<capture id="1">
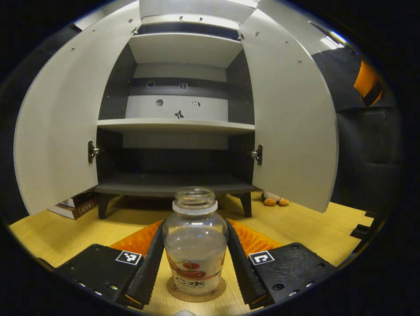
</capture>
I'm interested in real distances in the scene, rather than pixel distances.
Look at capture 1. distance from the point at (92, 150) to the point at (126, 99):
36.1 centimeters
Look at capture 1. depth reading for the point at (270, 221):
38.6 centimeters
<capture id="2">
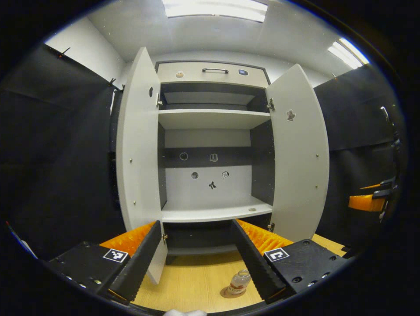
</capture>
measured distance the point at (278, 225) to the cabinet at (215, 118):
55.7 centimeters
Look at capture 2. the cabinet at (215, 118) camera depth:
55.2 centimeters
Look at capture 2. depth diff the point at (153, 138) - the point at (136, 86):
17.1 centimeters
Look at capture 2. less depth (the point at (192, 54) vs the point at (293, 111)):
the point at (293, 111)
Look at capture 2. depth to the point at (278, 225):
44.0 centimeters
